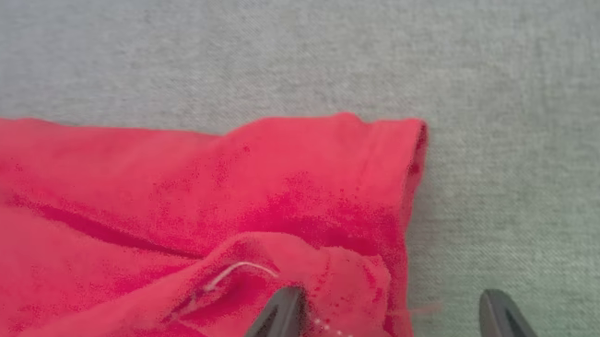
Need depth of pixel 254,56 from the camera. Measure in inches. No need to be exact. 7 in
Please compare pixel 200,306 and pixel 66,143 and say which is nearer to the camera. pixel 200,306
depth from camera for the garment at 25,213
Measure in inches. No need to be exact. 7 in
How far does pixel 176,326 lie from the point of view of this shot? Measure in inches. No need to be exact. 6 in
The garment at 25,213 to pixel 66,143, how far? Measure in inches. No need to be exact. 1 in
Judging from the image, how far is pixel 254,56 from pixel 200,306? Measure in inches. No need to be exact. 4 in
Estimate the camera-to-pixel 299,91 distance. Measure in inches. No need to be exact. 7 in
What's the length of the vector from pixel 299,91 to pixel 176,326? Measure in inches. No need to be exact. 4 in
